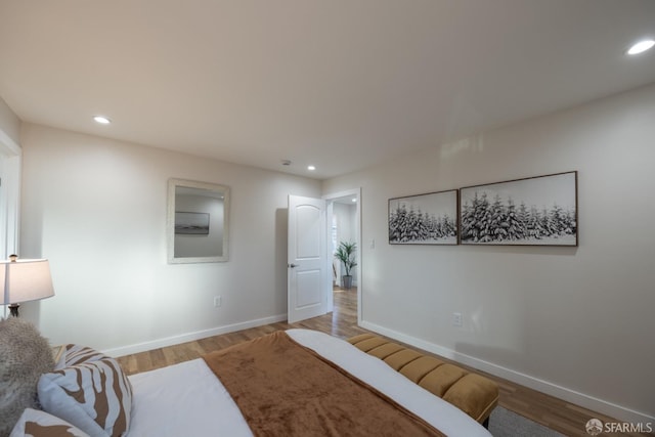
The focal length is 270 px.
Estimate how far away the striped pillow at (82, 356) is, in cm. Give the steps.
Edge pixels: (55, 368), (106, 355)
Physical span: about 24.8 cm
Span in the image = sqrt((106 - 55)^2 + (368 - 355)^2) = 53 px
Distance = focal length * physical span / span in the image = 270 * 24.8 / 53 = 126.3 cm
